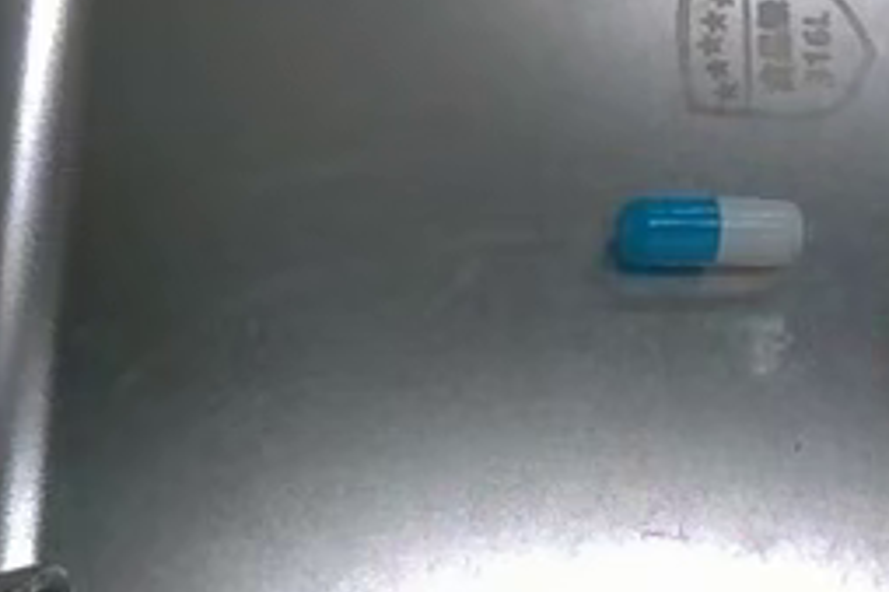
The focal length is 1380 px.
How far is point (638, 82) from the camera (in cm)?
15.8
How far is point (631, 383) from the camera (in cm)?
14.8
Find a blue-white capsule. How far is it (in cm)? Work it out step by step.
Position in the image: (705, 232)
Edges: (610, 236), (803, 236)
Apparent size = 803 − 610 = 193 px
Real size ≈ 2.1 cm
Depth = focal length × real size ÷ apparent size = 1380 × 2.1 ÷ 193 = 15.0 cm
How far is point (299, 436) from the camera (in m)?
0.144
